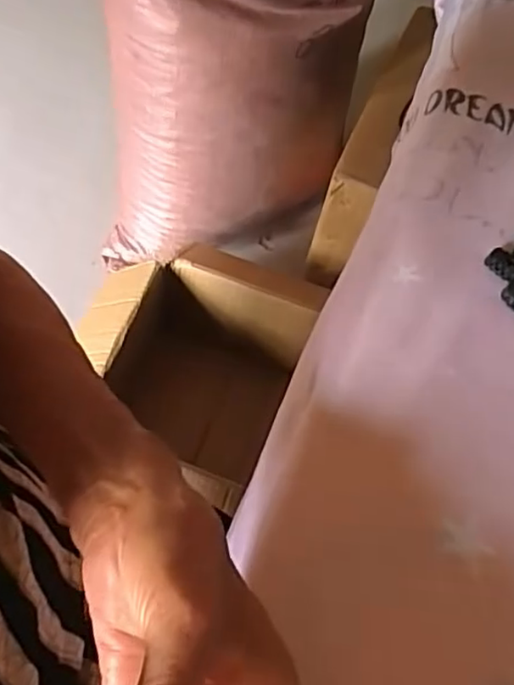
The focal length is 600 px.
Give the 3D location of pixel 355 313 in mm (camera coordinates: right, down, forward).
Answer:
(54, -21, 348)

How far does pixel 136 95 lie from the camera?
2.196ft

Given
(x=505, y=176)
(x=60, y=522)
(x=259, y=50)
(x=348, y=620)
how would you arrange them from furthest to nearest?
(x=259, y=50), (x=505, y=176), (x=60, y=522), (x=348, y=620)

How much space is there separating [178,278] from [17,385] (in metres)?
0.456

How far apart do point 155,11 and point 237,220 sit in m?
0.340

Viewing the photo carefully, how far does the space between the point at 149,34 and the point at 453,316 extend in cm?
45.2

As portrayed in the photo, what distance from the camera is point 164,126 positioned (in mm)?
702

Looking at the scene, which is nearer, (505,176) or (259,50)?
(505,176)

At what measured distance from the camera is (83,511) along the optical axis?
0.870 ft

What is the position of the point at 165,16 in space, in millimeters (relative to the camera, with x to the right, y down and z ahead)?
(-94, -336, 563)

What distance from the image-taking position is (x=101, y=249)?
966mm

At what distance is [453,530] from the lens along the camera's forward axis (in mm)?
303

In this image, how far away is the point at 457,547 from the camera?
30.0 centimetres

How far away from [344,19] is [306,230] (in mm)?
470

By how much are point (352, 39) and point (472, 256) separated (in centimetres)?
42.7

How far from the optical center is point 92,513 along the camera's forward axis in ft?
0.857

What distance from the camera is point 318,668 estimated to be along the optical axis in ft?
0.952

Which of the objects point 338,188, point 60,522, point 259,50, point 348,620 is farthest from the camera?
point 338,188

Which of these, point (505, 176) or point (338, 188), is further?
point (338, 188)

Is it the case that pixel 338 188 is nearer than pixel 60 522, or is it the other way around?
pixel 60 522

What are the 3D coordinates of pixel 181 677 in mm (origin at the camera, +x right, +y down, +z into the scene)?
(-25, 98, 200)

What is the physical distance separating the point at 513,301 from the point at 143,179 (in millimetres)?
592

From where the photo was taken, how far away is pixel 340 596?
11.83 inches
